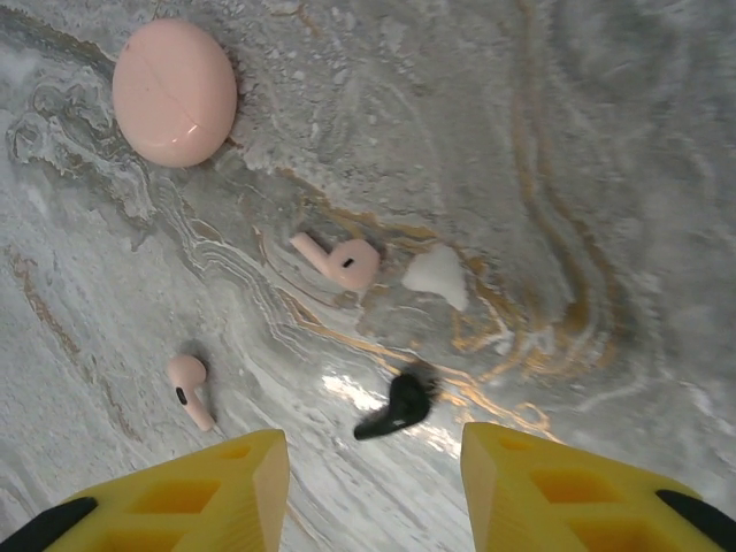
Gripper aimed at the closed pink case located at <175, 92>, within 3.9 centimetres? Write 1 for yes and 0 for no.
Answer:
0
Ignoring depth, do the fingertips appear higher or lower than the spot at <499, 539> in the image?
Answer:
Higher
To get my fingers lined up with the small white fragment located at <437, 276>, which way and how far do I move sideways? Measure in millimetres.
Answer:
Right: 21 millimetres
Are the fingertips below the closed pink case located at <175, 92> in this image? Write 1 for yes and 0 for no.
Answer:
1
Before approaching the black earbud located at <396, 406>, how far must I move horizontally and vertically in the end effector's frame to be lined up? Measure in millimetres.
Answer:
Right: 8 millimetres and down: 26 millimetres
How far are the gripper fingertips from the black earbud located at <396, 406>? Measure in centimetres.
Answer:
About 5.0 centimetres
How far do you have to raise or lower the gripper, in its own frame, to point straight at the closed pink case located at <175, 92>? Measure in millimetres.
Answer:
Up: 64 millimetres
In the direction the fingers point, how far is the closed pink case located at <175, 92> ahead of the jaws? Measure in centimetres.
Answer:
About 9.2 centimetres
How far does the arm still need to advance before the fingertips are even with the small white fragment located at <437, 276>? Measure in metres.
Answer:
About 0.058 metres
